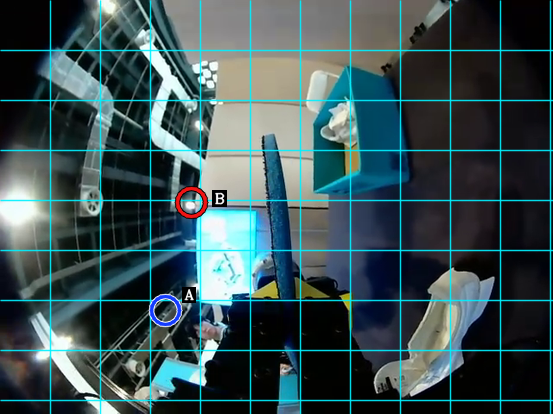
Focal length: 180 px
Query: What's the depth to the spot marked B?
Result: Roughly 549 cm
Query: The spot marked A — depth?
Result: Roughly 394 cm
